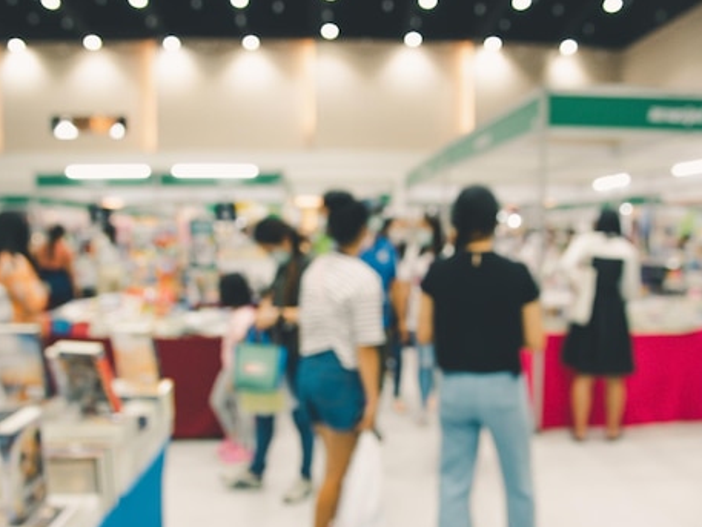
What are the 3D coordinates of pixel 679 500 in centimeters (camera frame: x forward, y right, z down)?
(331, 177, 128)

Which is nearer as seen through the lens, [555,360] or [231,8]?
[555,360]

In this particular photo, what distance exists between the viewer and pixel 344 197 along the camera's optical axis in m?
2.57

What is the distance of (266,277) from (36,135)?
29.3ft

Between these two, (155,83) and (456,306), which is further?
(155,83)

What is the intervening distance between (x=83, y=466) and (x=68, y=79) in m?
12.3

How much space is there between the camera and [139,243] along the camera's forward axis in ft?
20.3

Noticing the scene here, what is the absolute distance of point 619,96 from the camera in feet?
13.1

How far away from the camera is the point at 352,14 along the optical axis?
36.9 feet

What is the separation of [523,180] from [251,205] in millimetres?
7095

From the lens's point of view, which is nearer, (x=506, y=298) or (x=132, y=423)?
(x=132, y=423)

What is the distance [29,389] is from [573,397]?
3.50 metres

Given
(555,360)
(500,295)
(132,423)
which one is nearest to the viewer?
(132,423)

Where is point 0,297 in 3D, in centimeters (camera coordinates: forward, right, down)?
(276, -157, 15)

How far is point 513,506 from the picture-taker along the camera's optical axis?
236cm

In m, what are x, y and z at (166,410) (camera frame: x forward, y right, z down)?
(2.17, -0.65, 0.52)

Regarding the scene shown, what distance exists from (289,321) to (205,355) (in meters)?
1.52

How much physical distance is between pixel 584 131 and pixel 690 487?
225 cm

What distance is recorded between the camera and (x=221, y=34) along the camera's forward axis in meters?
12.1

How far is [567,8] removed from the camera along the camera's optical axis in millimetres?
10705

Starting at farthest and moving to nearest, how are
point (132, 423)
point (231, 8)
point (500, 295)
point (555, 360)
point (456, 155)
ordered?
point (231, 8) > point (456, 155) > point (555, 360) > point (500, 295) > point (132, 423)

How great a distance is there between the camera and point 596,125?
13.1 feet

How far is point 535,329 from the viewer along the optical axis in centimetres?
220
